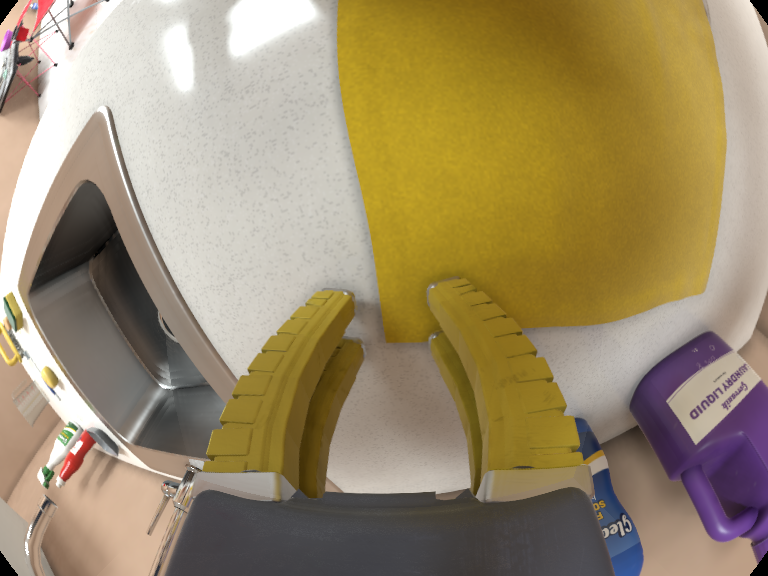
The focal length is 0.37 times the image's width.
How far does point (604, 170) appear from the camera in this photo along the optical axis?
0.392ft

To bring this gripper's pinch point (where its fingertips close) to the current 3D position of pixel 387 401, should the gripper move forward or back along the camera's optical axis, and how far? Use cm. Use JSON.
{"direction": "forward", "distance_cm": 6.3}

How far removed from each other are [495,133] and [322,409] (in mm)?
153

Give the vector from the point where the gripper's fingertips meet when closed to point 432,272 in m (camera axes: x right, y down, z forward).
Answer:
(0.022, -0.028, 0.009)

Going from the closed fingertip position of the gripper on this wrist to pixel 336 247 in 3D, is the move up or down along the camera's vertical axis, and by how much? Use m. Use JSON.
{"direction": "up", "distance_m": 0.042}

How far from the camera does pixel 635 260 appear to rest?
0.467ft

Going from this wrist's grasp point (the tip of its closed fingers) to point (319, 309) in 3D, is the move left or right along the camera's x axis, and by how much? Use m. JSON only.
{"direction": "left", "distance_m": 0.034}

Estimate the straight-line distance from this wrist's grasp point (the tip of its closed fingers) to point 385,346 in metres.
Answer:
0.04

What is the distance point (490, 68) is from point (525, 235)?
0.09 meters

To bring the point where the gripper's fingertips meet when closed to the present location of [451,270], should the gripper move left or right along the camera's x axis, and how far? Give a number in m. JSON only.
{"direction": "right", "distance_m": 0.032}

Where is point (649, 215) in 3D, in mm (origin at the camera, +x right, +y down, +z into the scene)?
(183, -50, 127)

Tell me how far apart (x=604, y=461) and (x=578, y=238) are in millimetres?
210

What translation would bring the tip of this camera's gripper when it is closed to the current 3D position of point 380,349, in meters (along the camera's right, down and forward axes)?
(-0.008, 0.022, 0.040)

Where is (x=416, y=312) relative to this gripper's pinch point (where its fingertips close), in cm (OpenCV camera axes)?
(1.4, -0.5, 2.0)

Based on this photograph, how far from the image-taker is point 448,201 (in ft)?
0.45

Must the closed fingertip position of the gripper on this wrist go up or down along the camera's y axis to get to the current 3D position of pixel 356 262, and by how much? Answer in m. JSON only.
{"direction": "up", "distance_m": 0.034}

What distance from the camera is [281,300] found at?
0.17 metres

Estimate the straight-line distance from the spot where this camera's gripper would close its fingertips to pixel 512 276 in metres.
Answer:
0.07

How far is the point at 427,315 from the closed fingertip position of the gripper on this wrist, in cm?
2.9

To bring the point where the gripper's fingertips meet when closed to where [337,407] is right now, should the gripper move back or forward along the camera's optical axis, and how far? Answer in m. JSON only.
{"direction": "back", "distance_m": 0.027}
